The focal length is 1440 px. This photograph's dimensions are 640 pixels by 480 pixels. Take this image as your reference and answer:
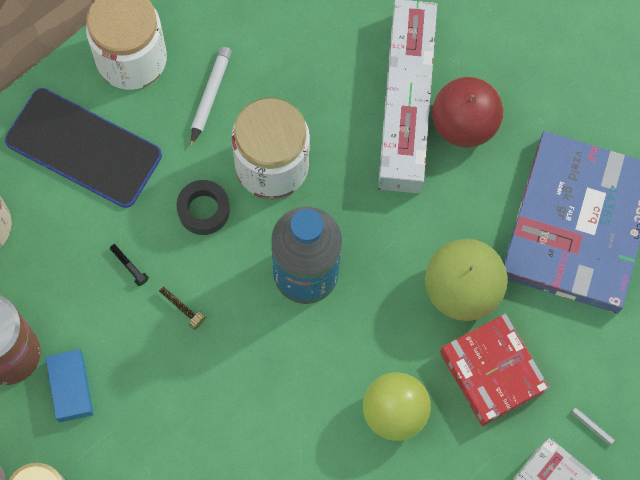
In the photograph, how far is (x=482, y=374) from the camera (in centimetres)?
143.7

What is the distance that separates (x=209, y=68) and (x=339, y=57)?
0.463ft

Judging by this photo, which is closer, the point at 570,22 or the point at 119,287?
the point at 119,287

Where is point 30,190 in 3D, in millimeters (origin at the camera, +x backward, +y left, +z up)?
(-1514, 304, 52)

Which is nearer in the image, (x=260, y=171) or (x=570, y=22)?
(x=260, y=171)

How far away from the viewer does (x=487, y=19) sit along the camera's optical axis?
5.183 feet

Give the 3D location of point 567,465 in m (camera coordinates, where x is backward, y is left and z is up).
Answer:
(-1.361, -0.234, -0.213)

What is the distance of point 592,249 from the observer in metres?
1.48

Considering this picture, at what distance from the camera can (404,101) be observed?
4.944 ft

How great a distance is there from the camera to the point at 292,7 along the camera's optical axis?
1581mm

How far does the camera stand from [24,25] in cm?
240.2

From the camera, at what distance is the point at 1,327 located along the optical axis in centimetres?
134.6

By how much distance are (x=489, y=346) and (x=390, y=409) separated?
0.13 m

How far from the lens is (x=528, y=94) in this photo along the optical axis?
155.5 centimetres

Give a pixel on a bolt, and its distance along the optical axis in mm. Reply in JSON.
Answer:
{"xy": [184, 309], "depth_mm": 1466}

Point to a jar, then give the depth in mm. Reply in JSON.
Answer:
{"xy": [126, 42], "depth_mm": 1457}

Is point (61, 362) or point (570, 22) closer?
point (61, 362)

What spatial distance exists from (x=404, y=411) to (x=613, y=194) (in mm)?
327

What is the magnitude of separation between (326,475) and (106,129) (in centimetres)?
43.1
